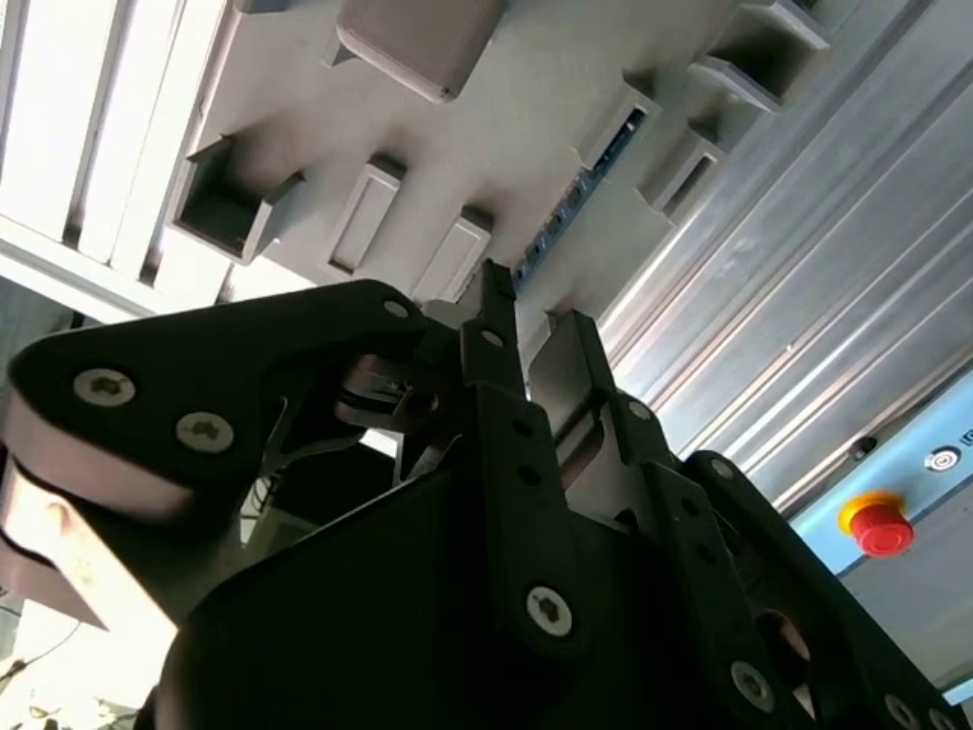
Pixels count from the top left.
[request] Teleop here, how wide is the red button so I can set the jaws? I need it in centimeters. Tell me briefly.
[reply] Around 2.7 cm, I'd say.
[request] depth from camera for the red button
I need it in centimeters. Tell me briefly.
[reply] Approximately 32.6 cm.
